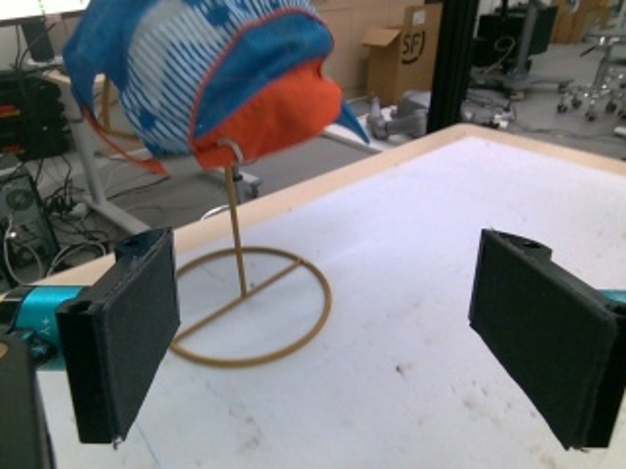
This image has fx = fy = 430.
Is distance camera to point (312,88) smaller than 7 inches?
No.
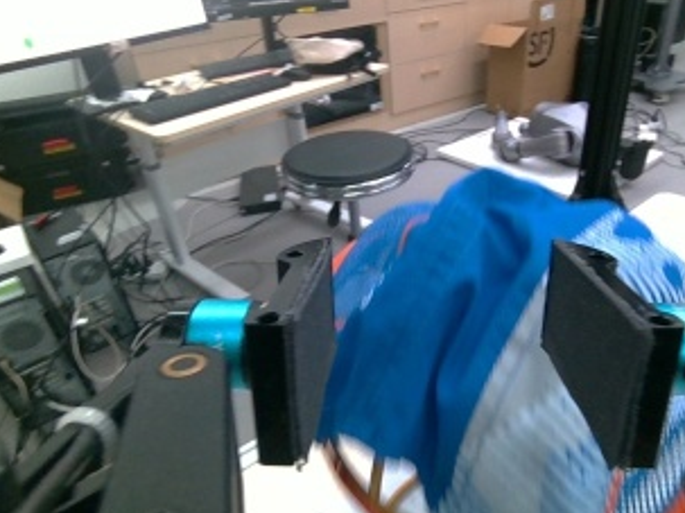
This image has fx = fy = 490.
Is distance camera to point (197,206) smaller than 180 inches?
Yes.
